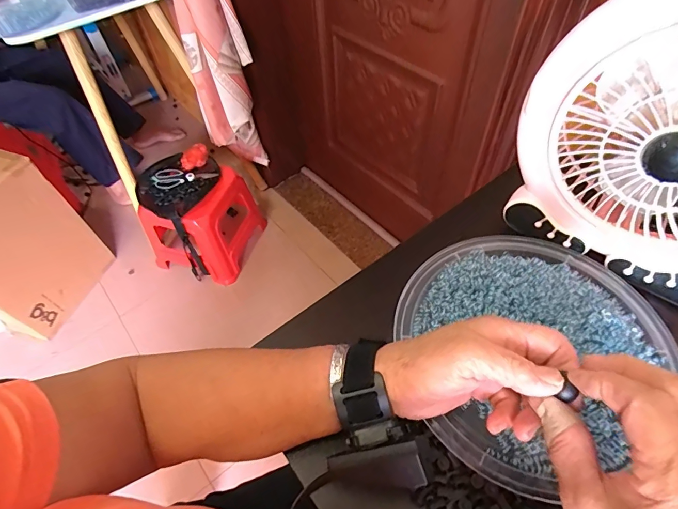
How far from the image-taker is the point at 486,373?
9.14 inches

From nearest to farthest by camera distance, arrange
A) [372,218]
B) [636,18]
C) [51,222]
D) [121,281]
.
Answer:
1. [636,18]
2. [51,222]
3. [121,281]
4. [372,218]

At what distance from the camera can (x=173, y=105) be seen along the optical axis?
6.620ft

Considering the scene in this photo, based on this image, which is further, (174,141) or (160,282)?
(174,141)

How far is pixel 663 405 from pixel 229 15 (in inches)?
46.57

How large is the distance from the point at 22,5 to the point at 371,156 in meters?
1.106

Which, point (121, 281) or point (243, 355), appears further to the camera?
point (121, 281)

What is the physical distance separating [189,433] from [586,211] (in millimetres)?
408

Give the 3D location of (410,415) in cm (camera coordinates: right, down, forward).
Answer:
(5.0, 11.1, 27.2)

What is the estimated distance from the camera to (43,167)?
5.351 feet

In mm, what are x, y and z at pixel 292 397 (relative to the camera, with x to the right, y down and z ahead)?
(-33, 99, 273)

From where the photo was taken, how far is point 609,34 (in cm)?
30.2

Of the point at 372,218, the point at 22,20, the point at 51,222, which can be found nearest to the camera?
the point at 22,20

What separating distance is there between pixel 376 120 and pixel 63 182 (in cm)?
148.0

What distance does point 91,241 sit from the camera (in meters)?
1.348

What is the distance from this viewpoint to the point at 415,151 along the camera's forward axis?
42.25 inches

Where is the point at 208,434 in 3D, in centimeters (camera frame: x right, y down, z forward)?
(-9.7, 13.3, 29.1)

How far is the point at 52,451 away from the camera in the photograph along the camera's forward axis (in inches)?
8.93

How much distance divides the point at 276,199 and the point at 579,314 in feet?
4.182

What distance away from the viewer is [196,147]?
49.03 inches

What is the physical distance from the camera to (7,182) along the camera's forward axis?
1.050 metres

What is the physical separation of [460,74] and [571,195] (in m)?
0.541
